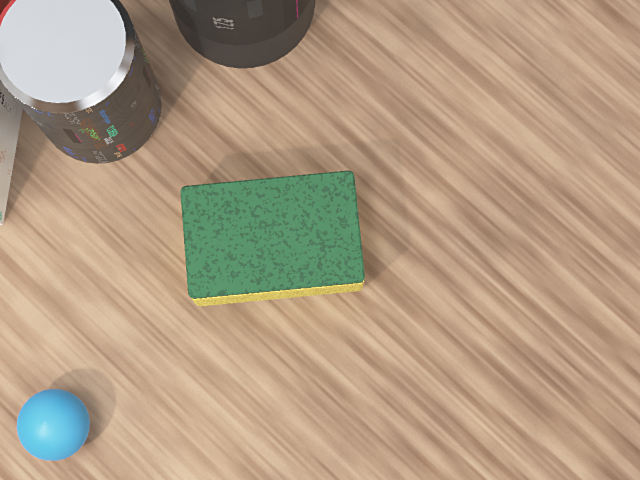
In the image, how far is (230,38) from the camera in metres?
0.658

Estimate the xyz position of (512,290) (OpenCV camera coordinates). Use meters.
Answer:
(0.113, 0.030, 0.681)

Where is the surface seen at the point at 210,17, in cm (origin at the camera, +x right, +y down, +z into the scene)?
(-6.0, -12.1, 63.2)

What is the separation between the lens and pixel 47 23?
0.597m

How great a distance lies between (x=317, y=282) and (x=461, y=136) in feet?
0.439

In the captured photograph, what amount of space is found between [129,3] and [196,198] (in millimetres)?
146

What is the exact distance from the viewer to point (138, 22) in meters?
0.713

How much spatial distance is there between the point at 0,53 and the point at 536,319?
0.334 meters

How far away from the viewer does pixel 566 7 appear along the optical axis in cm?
71.4

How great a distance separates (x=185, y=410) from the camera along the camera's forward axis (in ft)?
2.192

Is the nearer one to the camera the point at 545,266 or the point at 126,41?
the point at 126,41

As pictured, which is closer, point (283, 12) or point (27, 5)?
point (27, 5)

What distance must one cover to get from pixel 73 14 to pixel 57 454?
0.237 metres

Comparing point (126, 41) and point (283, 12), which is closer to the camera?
point (126, 41)

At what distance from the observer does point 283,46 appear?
693 millimetres

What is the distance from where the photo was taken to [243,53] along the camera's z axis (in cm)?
68.2

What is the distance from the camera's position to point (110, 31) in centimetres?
59.6

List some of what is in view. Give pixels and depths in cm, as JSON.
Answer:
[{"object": "can", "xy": [80, 75], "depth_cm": 59.1}, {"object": "sponge", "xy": [272, 238], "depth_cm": 64.9}]
